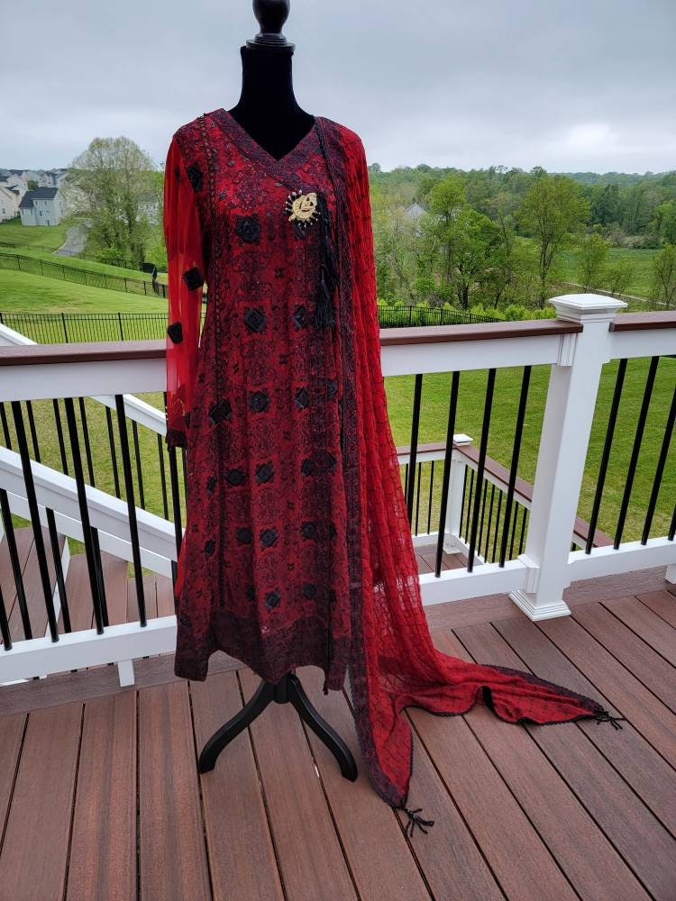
What width must the gripper clear to close on the white newel post at (563, 453)?

around 12 cm

Quick question, how long is the dupatta tassel at (325, 270)?

around 25 cm

Give an estimate of the overall length of the white newel post at (563, 453).

around 93 cm

Is it the mannequin stand or the dupatta tassel at (325, 270) that's farther from the camera?

the mannequin stand

Now find how far the dupatta tassel at (325, 270) is from the mannequin stand at (302, 708).

around 99 cm

